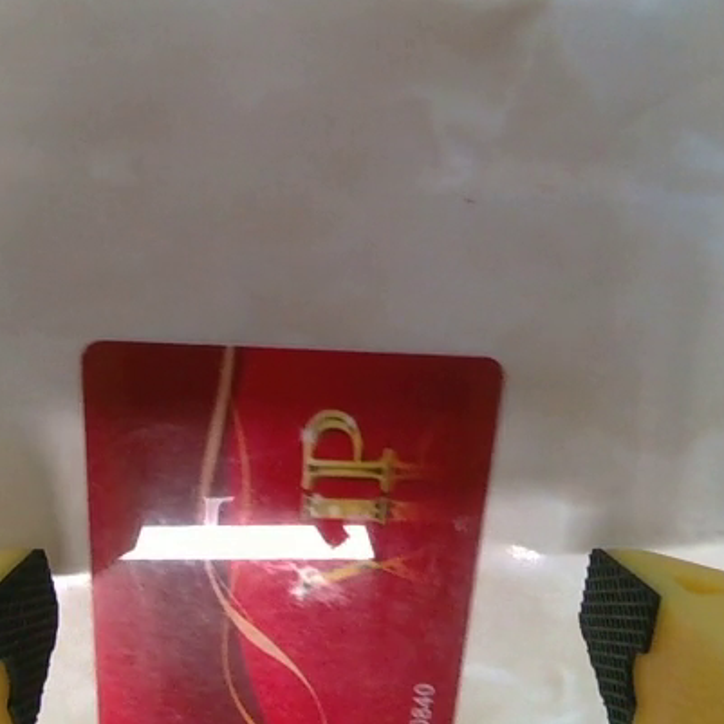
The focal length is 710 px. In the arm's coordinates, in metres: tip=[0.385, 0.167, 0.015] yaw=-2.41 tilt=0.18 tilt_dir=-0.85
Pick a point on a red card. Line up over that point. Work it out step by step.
Red card: at (282, 454)
Where the gripper would land: (322, 554)
Gap right in the image ≈ -0.005 m
Gap up in the image ≈ 0.015 m
Image right, in the arm's axes = (cos(yaw), sin(yaw)) = (cos(-2.41), sin(-2.41)) = (-0.744, -0.668)
Image up, in the arm's axes = (-sin(yaw), cos(yaw)) = (0.668, -0.744)
Move = gap right × image right + gap up × image up = -0.005 × (-0.744, -0.668) + 0.015 × (0.668, -0.744) = (0.014, -0.008) m
New position = tip + move = (0.385, 0.167) + (0.014, -0.008) = (0.399, 0.159) m
Length of the move = √(0.014² + (-0.008)²) = 0.016 m
Lined up already (within 0.02 m)? 0.016 < 0.02, so yes
